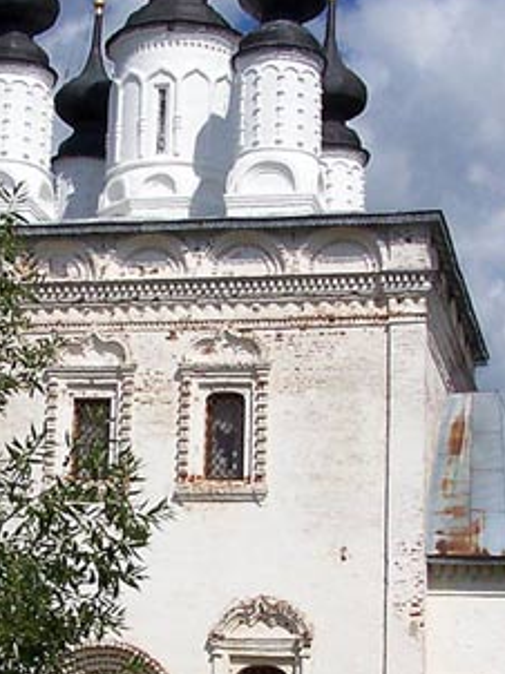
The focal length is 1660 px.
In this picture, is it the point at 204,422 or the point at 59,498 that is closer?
the point at 59,498

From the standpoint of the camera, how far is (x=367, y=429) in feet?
68.1

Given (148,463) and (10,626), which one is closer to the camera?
(10,626)

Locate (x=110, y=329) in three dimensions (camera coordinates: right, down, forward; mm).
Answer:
(-1860, -103, 21757)

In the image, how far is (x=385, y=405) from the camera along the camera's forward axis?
2076cm

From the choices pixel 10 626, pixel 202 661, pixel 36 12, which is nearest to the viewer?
pixel 10 626

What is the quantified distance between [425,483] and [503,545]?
1.24 meters

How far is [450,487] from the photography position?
21.7 m

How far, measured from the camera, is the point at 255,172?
22.8 m

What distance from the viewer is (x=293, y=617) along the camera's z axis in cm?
2023

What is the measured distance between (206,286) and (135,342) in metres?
1.18

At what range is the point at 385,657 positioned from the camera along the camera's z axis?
65.2ft

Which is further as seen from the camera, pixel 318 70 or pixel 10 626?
pixel 318 70

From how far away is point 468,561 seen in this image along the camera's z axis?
2042cm

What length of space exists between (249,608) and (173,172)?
6551 mm

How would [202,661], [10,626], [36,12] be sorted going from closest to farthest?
[10,626] < [202,661] < [36,12]

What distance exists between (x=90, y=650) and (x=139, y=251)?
5244 millimetres

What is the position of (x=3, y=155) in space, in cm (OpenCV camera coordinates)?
(-363, -265, 2427)

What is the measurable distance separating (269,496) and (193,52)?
6.88 meters

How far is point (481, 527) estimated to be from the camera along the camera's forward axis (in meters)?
20.9

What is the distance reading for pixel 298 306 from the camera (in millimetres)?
21323

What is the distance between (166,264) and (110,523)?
47.7 ft

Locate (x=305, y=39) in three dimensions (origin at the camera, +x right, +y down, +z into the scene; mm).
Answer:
(716, -4123, 23466)
